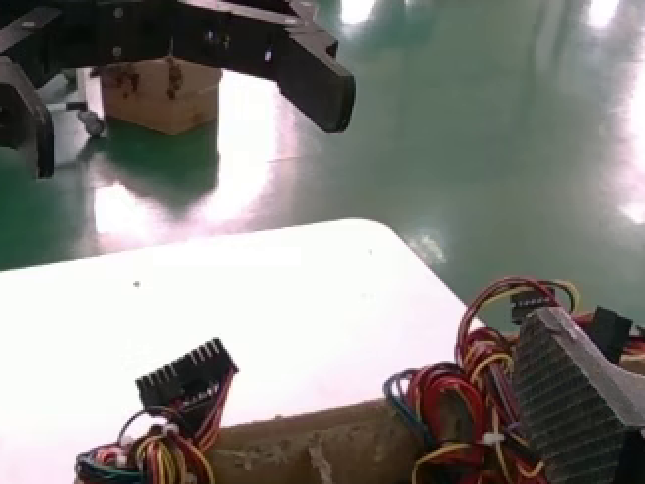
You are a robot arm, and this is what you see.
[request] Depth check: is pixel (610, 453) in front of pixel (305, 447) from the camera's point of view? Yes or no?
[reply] Yes.
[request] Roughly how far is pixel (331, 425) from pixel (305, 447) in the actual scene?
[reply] 1.7 cm.
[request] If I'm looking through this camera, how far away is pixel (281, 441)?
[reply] 42.6 cm.
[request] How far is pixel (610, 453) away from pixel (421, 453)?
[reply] 34.0 cm.
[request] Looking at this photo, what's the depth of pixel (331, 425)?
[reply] 43.7 cm.
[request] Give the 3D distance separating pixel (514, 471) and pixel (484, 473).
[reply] 1.5 cm.
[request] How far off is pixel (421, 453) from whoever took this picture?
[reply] 45.1 cm.
